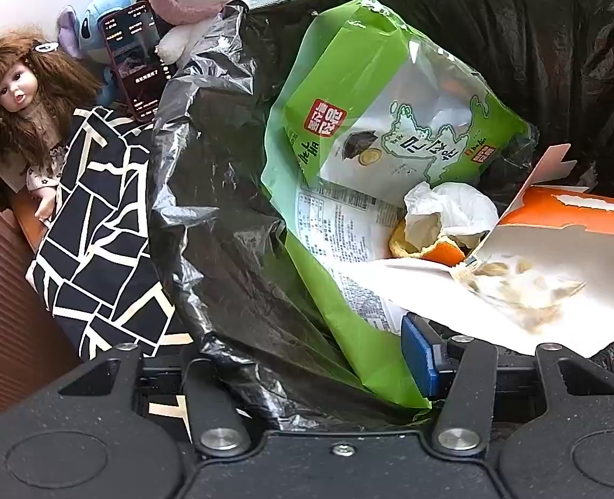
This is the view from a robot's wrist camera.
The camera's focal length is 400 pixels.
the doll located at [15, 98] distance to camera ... 0.404 meters
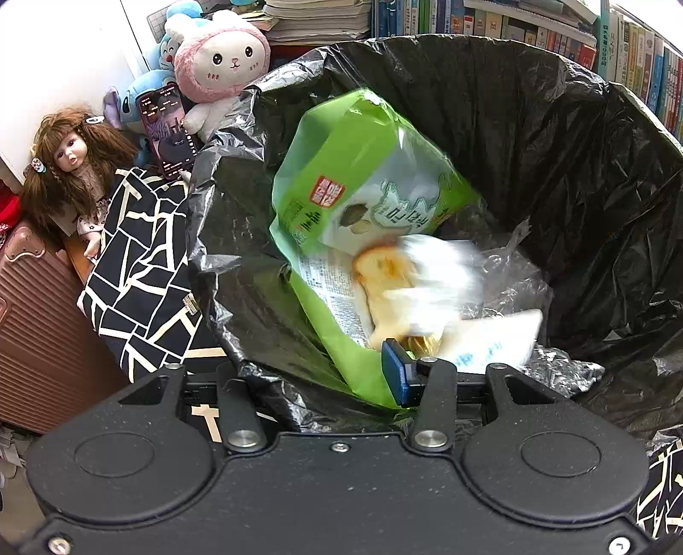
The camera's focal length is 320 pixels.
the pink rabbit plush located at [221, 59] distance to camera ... 0.380 meters
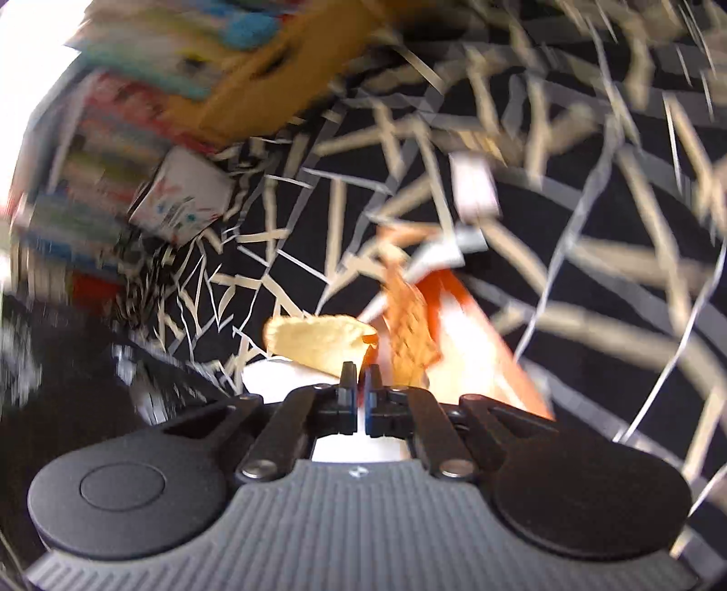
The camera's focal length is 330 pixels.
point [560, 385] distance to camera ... 0.146 meters
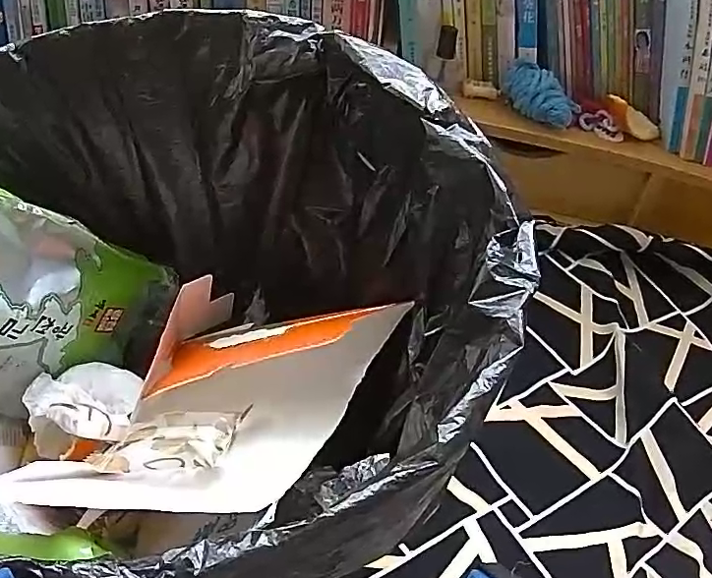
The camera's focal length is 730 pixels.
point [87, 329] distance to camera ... 0.343 meters
